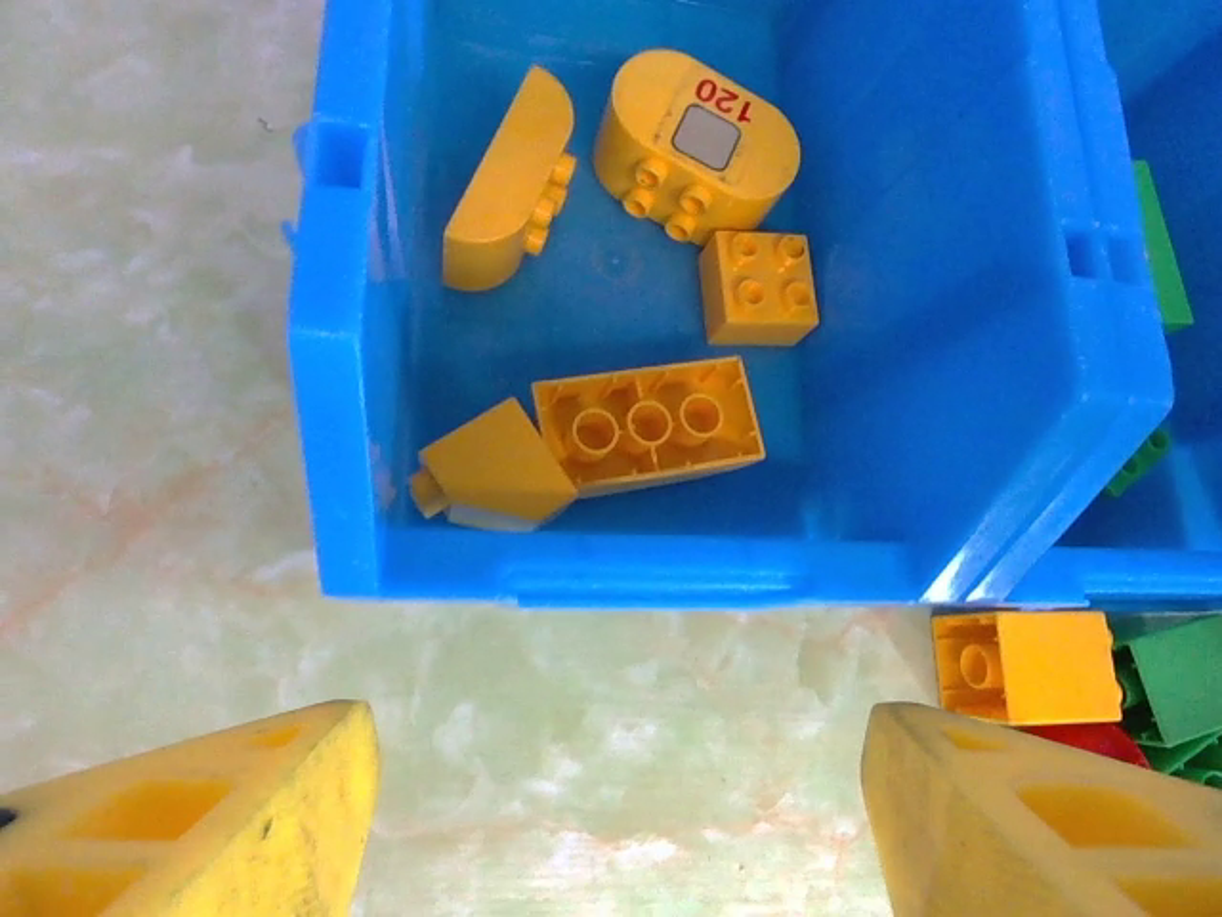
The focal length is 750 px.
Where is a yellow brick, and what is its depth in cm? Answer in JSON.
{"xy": [757, 277], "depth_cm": 23.7}
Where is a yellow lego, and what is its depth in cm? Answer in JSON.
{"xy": [516, 195], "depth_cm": 21.2}
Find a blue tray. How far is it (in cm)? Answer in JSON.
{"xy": [982, 373], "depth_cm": 16.7}
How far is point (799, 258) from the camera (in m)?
0.237
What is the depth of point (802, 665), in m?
0.234
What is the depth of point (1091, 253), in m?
0.150
